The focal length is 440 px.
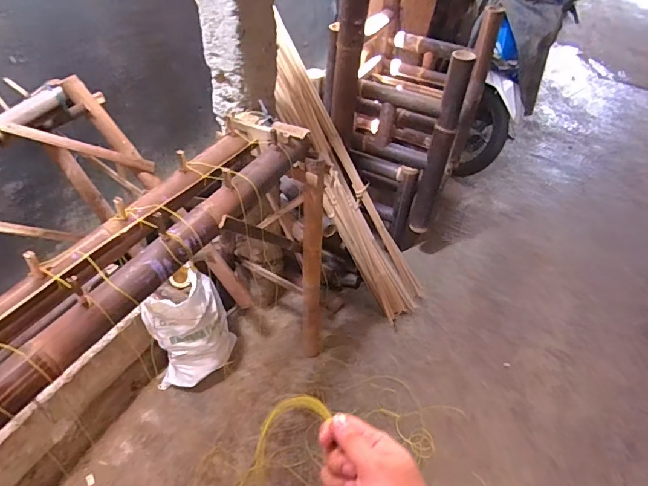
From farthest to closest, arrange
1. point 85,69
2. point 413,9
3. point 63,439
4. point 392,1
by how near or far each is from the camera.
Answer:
point 413,9
point 392,1
point 85,69
point 63,439

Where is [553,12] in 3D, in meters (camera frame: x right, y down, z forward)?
(1.008, -1.011, 1.943)

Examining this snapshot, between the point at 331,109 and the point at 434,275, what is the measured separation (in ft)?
2.847

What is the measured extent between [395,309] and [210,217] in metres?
1.075

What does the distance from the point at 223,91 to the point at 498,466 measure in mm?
1465

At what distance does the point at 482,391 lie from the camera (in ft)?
5.260

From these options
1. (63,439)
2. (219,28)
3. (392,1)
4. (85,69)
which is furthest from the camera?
(392,1)

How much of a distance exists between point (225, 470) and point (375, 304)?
840 mm

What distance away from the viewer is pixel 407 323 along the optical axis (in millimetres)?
1783

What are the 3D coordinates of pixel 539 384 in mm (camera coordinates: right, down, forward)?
(813, 535, 1668)

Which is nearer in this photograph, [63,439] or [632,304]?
[63,439]

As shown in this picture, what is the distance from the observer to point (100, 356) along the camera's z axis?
134.9 centimetres

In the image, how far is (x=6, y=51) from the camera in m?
1.266

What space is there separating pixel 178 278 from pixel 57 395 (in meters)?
0.507

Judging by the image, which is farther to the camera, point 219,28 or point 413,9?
point 413,9

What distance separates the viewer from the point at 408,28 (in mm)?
2415

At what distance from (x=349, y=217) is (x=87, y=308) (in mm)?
1107

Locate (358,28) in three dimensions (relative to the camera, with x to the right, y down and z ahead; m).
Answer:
(0.110, -0.691, 1.416)

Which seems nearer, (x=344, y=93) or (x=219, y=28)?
(x=219, y=28)

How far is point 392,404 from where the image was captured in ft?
5.215

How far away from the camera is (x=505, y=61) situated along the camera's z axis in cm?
210.8

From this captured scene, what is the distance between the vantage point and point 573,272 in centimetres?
199.7

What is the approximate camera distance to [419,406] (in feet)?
5.213
